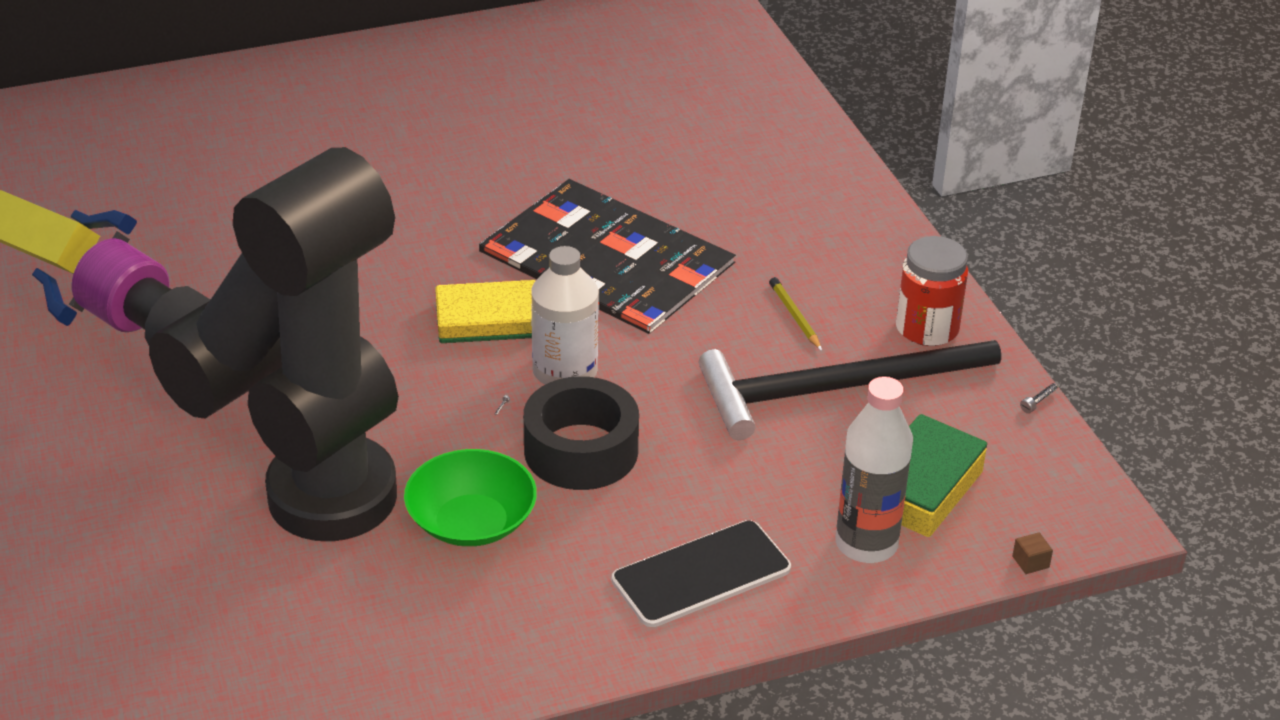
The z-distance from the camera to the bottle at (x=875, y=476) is 1.9 m.
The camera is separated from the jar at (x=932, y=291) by 2.2 m.
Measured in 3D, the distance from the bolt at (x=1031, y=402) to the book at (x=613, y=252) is 0.5 m.
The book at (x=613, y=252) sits 2.3 m from the camera.
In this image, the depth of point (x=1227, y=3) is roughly 4.4 m.
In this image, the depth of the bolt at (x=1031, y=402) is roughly 2.1 m.
